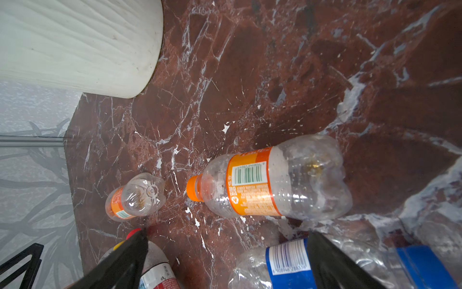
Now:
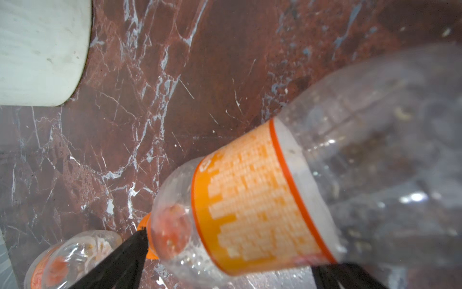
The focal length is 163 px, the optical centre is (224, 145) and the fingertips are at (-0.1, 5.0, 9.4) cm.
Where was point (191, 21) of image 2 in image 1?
[221, 48]
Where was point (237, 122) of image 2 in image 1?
[241, 103]
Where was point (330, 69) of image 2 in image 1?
[289, 73]
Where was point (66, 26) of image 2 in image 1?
[149, 49]
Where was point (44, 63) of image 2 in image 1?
[134, 70]
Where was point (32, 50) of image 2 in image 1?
[131, 63]
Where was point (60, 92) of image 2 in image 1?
[136, 88]
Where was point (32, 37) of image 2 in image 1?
[132, 55]
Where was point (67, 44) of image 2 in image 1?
[147, 59]
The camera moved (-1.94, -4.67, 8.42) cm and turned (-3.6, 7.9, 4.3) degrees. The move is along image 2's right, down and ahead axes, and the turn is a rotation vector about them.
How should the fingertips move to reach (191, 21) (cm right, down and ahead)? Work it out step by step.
In image 1: (221, 48)
Lens distortion: small, but non-square pixels can throw off triangulation
Depth ≈ 12.4 cm
Right of the camera ≈ -2.5 cm
Down from the camera ≈ -8.8 cm
Offset = (right, down, depth) − fingertips = (-2.5, -8.8, 12.4) − (-0.1, 5.0, 9.4) = (-2.4, -13.8, 3.0) cm
Between the fingers? no
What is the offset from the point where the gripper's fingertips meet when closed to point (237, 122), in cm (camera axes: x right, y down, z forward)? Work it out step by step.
In image 1: (241, 103)
Lens distortion: small, but non-square pixels can throw off triangulation
Depth ≈ 11.6 cm
Right of the camera = (x − centre x) × depth / focal length = (237 − 224) × 11.6 / 163 = 0.9 cm
Down from the camera = (y − centre y) × depth / focal length = (122 − 145) × 11.6 / 163 = -1.6 cm
Offset = (right, down, depth) − fingertips = (0.9, -1.6, 11.6) − (-0.1, 5.0, 9.4) = (1.0, -6.6, 2.2) cm
Between the fingers? no
